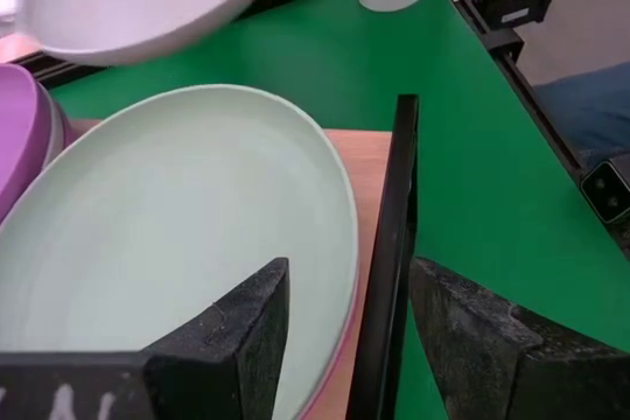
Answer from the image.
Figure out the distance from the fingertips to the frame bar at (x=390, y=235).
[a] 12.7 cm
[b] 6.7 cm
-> b
